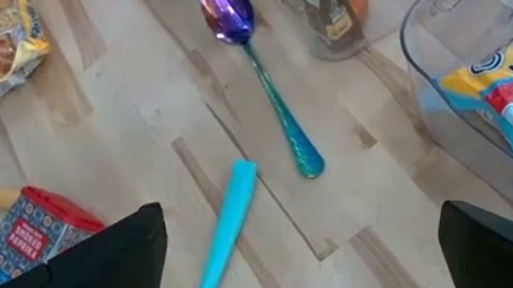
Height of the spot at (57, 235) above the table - 4.5 centimetres
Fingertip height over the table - 21.6 centimetres
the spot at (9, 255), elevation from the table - 4.3 centimetres
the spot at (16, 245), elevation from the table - 4.3 centimetres
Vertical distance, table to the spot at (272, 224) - 0.0 centimetres
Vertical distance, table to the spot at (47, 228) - 4.5 centimetres
